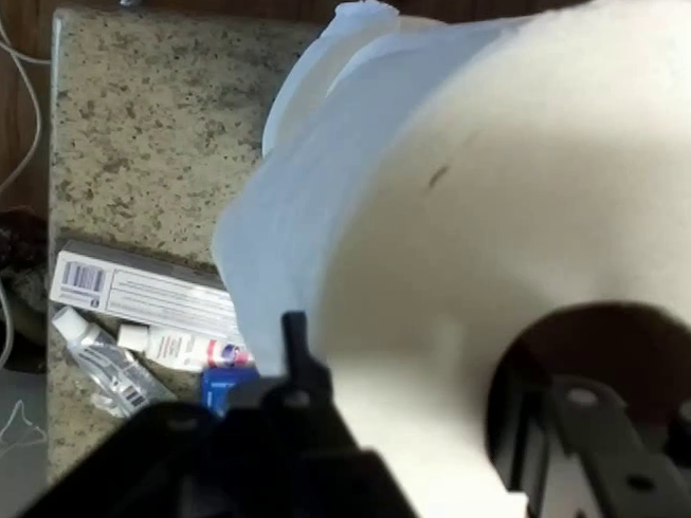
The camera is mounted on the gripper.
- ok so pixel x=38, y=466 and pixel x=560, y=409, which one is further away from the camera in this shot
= pixel x=38, y=466
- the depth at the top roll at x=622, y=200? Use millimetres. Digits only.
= 147
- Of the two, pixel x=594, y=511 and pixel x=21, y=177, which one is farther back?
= pixel x=21, y=177
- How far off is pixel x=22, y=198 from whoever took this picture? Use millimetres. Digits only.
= 1274
